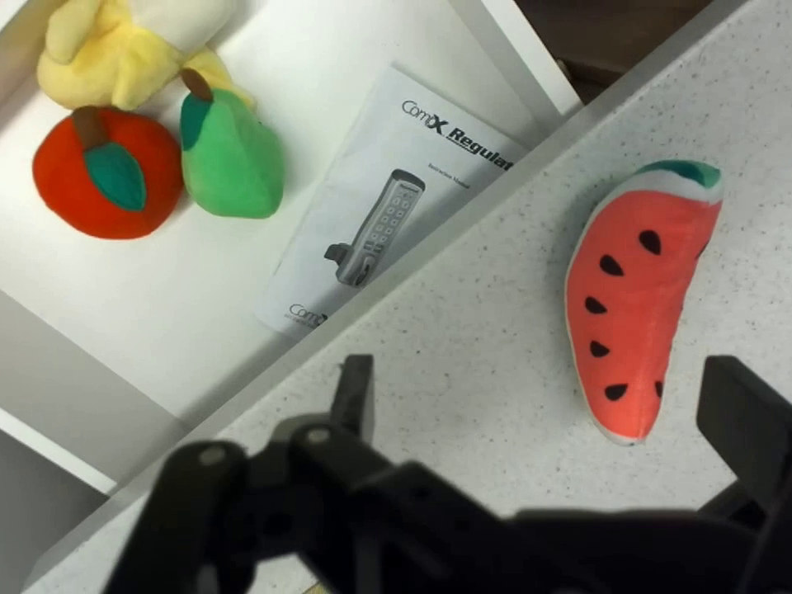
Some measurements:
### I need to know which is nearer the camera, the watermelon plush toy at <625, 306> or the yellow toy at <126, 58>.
The watermelon plush toy.

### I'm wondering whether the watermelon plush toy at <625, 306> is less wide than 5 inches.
Yes.

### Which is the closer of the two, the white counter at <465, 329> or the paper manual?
The white counter.

